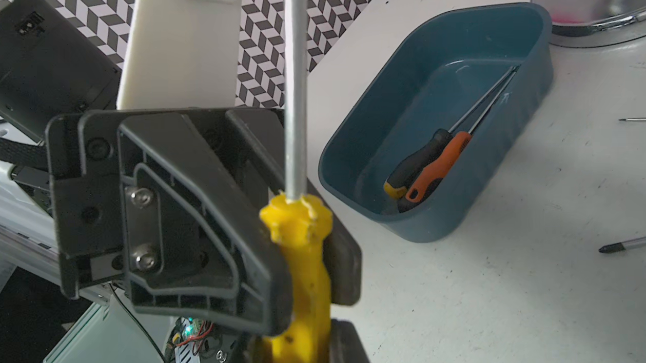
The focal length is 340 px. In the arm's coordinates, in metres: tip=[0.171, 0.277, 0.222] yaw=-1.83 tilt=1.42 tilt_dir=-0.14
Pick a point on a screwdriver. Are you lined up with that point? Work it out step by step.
Screwdriver: pixel (409, 168)
Where the gripper would land, going straight down: (276, 333)
Error right in the picture ≈ 0.021 m
Error up in the picture ≈ 0.213 m
Picture right, in the arm's axes = (cos(yaw), sin(yaw)) = (cos(-1.83), sin(-1.83)) = (-0.256, -0.967)
Picture up, in the arm's axes = (-sin(yaw), cos(yaw)) = (0.967, -0.256)
Move = error right × picture right + error up × picture up = 0.021 × (-0.256, -0.967) + 0.213 × (0.967, -0.256) = (0.201, -0.075) m
Goal = tip + move = (0.171, 0.277) + (0.201, -0.075) = (0.372, 0.202) m
Length of the move = √(0.201² + (-0.075)²) = 0.215 m
Lined up (within 0.02 m)? 0.215 ≥ 0.02, so no
